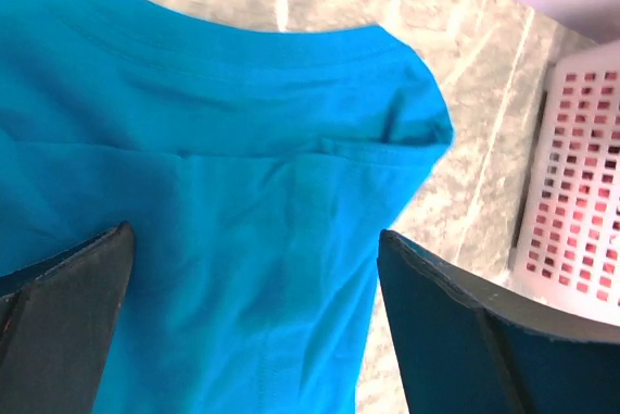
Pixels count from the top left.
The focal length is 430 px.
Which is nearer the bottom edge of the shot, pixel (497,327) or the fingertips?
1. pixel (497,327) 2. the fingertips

1. pixel (497,327)

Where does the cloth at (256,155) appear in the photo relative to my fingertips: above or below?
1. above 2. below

1. above

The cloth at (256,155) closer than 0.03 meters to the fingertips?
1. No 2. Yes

1. No

